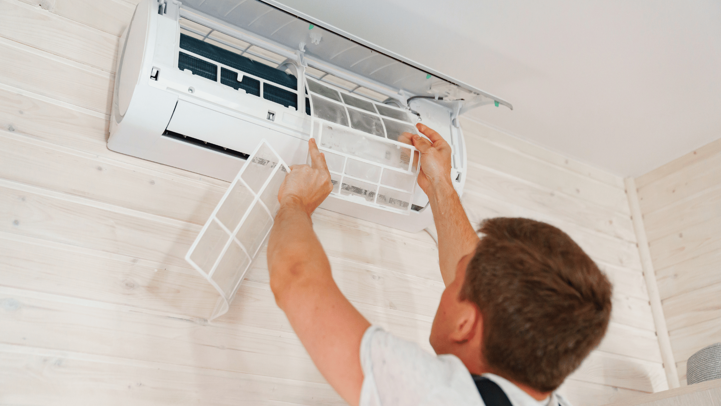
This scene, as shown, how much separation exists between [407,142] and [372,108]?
0.12m

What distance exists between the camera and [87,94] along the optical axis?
1.08m

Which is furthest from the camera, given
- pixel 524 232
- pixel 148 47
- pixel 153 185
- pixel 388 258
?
pixel 388 258

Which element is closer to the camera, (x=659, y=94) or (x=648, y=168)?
(x=659, y=94)

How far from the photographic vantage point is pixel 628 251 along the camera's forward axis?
1871 millimetres

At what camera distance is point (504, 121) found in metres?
1.72

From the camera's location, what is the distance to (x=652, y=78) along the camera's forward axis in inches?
58.6

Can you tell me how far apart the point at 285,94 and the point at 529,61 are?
0.77m

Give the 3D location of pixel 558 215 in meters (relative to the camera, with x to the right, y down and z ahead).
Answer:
(0.70, 0.05, 1.75)

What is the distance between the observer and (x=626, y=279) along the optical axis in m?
1.80

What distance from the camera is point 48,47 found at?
107cm

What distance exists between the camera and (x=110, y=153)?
1.06 m

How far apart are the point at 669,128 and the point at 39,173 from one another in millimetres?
1877

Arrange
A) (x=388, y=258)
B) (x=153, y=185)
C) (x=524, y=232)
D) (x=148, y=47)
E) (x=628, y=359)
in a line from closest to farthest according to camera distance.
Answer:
(x=524, y=232)
(x=148, y=47)
(x=153, y=185)
(x=388, y=258)
(x=628, y=359)

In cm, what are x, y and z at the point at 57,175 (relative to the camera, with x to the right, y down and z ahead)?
(-61, -5, 100)

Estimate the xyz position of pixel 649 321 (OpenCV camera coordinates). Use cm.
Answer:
(103, 42, 177)

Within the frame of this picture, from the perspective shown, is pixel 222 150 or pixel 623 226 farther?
pixel 623 226

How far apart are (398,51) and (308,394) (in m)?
0.97

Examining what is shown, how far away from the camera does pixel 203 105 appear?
95 centimetres

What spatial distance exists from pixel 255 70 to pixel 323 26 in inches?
6.9

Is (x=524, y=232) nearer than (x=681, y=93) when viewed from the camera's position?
Yes

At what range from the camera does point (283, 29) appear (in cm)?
114

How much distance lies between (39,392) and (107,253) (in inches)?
10.7
